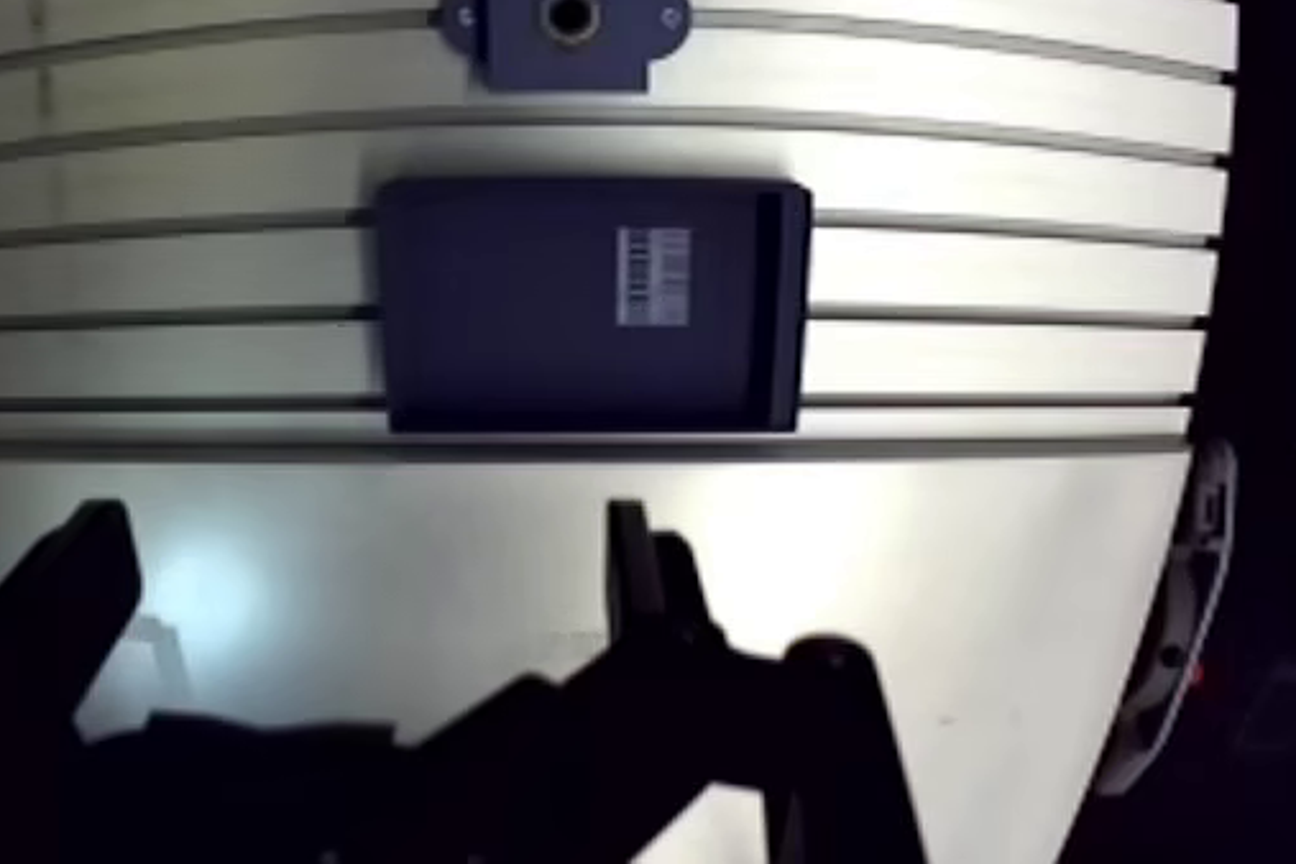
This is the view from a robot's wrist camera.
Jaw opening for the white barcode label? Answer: 3.8 centimetres
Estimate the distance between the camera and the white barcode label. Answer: 48.4 centimetres
